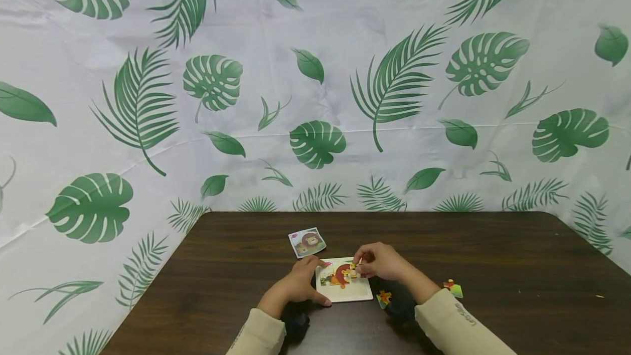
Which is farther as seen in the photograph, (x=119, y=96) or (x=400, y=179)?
(x=400, y=179)

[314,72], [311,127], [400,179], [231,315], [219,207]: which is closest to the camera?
[231,315]

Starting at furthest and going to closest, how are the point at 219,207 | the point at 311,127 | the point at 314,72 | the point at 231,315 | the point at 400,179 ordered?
the point at 219,207 > the point at 400,179 > the point at 311,127 > the point at 314,72 > the point at 231,315

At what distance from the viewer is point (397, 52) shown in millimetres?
512

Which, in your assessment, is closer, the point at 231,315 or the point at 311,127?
the point at 231,315

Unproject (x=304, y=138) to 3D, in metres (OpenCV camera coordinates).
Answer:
(-0.031, -0.113, 0.625)

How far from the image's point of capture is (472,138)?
1.983ft

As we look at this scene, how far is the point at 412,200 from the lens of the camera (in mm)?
699

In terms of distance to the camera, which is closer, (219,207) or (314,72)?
(314,72)

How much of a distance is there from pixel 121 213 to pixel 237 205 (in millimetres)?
303

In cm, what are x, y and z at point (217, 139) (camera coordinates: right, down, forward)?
(-26.1, -11.1, 63.2)

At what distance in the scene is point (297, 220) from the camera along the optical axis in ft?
2.274

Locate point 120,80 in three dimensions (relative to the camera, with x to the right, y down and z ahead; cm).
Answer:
(-37.5, -20.8, 45.8)

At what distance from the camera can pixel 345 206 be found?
71.9 centimetres

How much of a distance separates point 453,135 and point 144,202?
755 mm

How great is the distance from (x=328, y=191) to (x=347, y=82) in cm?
32.8

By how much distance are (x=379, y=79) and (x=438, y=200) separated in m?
0.407

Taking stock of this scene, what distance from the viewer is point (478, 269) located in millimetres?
529

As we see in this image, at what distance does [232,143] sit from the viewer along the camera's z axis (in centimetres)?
62.6

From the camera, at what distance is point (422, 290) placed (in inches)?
14.93

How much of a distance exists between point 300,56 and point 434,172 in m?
0.470

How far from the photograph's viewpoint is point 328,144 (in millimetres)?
628

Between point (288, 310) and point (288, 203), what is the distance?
1.089 feet
